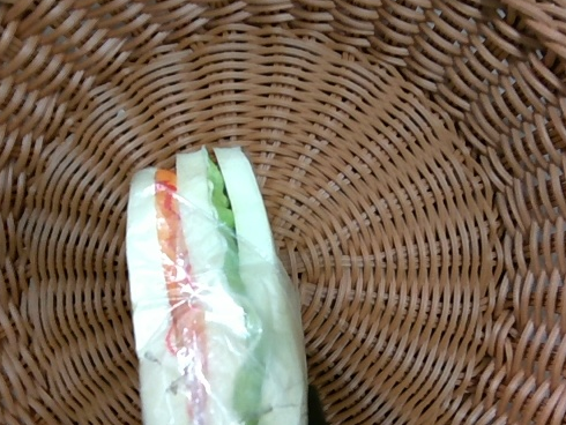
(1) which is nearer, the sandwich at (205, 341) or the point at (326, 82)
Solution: sandwich at (205, 341)
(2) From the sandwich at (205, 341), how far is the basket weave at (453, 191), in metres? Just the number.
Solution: 0.130
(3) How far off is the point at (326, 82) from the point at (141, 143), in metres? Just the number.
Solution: 0.087
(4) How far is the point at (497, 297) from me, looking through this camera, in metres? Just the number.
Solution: 0.200
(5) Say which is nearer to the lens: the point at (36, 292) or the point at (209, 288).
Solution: point at (209, 288)
